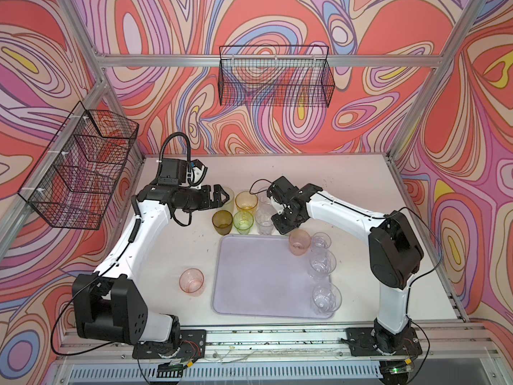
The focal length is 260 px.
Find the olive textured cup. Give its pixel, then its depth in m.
(222, 220), 0.975 m
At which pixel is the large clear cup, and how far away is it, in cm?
(326, 299), 82.5 cm
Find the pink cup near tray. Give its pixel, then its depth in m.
(191, 281), 0.861 m
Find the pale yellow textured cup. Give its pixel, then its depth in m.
(229, 205), 0.945 m
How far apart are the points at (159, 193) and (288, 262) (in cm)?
53.8
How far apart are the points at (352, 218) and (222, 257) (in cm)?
51.4
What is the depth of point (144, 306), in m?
0.467
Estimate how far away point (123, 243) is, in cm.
47.4
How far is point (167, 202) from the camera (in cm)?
56.6
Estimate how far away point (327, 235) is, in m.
0.892
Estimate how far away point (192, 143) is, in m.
1.218
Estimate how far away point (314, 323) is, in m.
0.793
